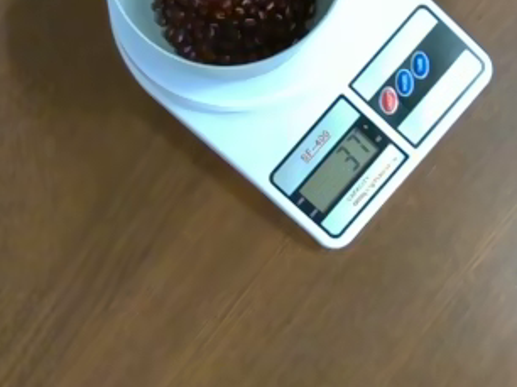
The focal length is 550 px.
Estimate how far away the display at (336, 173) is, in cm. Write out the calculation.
True size ≈ 5.2 cm
Edges: (311, 203), (367, 138)
Size in pixels = √((367 − 311)² + (203 − 138)²) = 86 px
Depth = focal length × true size / size in pixels = 550 × 5.2 / 86 = 33.3 cm
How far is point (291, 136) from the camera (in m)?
0.33
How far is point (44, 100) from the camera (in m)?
0.35
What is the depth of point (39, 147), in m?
0.35
